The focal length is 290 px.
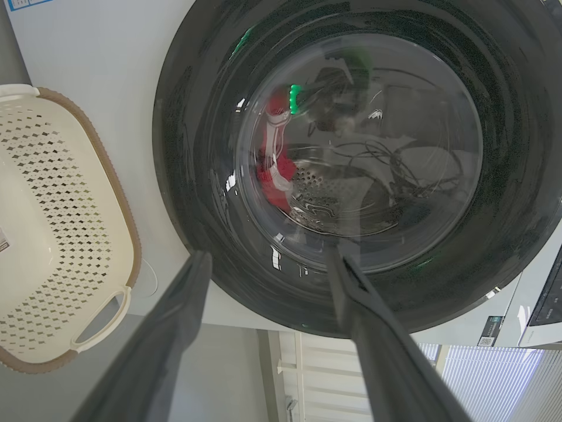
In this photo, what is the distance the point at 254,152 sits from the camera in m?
0.391

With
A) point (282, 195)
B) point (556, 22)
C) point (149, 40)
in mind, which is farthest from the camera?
point (282, 195)

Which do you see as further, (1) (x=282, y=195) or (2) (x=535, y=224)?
(1) (x=282, y=195)

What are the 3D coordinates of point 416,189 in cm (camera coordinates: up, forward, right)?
(2.8, 37.7, 17.6)

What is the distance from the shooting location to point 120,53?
326 mm

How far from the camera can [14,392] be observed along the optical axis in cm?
37.6

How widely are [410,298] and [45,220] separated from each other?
51.9cm

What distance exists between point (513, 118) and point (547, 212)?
104 mm

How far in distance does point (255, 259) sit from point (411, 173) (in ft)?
0.758

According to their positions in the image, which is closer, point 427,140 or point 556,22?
point 556,22

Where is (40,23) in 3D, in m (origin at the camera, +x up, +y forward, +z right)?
(0.231, 0.327, -0.298)

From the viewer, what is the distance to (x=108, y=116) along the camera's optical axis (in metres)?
0.366

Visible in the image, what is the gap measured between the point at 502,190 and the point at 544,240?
0.224ft

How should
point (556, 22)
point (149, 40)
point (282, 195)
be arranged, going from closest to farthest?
point (556, 22)
point (149, 40)
point (282, 195)

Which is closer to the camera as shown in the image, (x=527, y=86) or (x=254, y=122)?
(x=527, y=86)

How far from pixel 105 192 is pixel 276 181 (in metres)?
0.241

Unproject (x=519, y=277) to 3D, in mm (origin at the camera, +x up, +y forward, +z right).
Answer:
(-84, 361, 300)

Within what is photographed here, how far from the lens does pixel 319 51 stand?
1.006ft

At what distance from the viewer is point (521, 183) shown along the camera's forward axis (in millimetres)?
298

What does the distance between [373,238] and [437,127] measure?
169mm

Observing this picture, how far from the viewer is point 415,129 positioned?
0.345 metres

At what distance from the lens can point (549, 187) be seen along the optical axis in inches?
11.21

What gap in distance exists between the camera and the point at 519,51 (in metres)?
0.252
